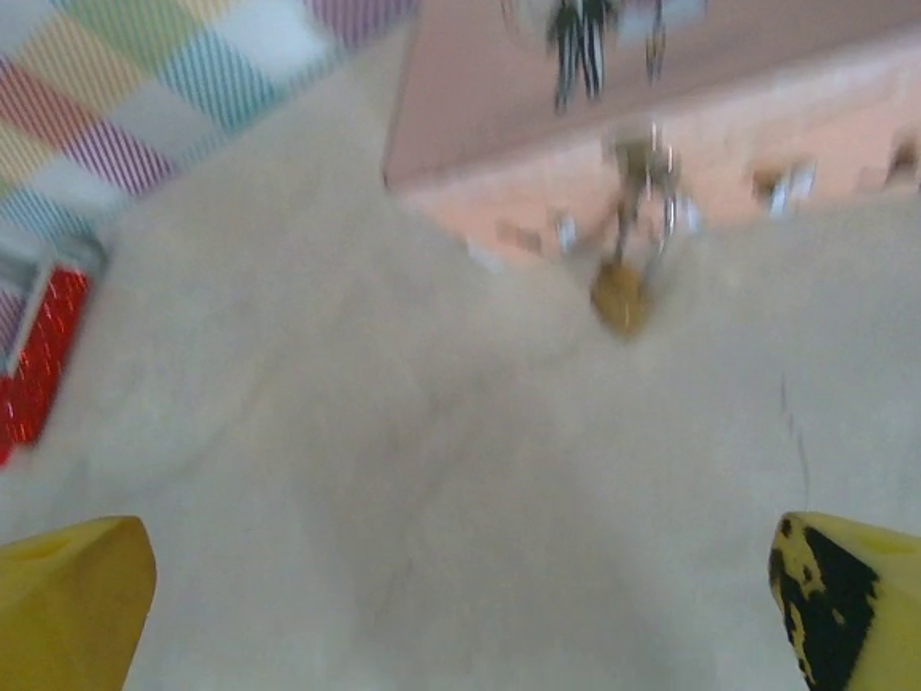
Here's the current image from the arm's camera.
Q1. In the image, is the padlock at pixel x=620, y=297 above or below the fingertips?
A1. Above

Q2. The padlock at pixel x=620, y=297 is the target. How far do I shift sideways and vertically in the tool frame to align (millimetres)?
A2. 72 mm to the right, 42 mm down

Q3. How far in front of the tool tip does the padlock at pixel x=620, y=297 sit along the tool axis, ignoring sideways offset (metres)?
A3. About 0.180 m

